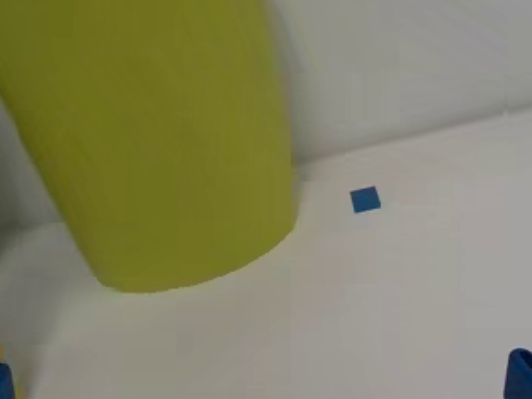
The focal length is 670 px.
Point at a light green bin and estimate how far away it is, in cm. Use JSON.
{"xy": [143, 67], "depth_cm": 36.3}
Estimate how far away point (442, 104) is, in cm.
56.4
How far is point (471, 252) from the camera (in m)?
0.374
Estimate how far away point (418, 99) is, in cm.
56.3
